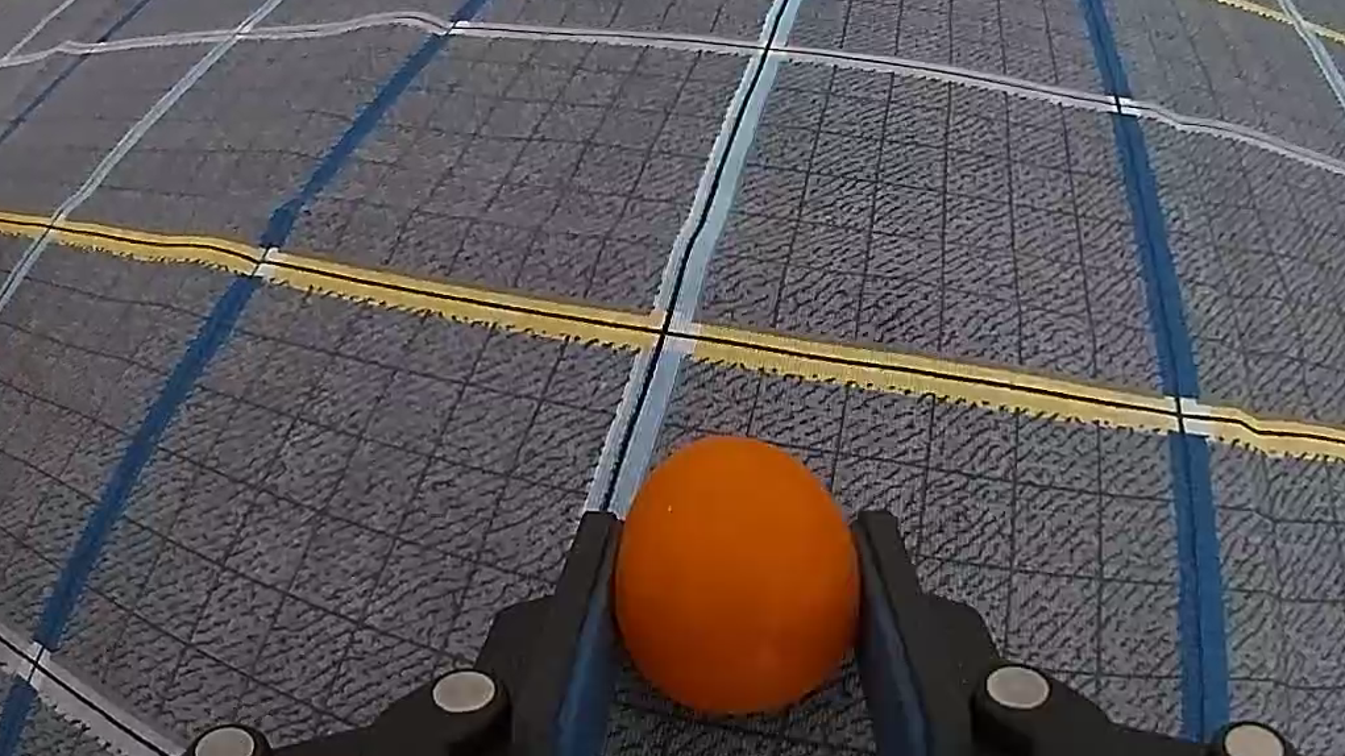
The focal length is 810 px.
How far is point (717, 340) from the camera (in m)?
0.16
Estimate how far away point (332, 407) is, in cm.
14.8
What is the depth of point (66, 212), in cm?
19.4
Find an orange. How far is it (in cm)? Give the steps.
Position in the image: (739, 574)
Endpoints: (615, 574), (858, 574)
Span in the image = 858 − 615 = 243 px
True span ≈ 3.1 cm
Distance from the camera = focal length × true span ÷ span in the image = 810 × 3.1 ÷ 243 = 10.3 cm
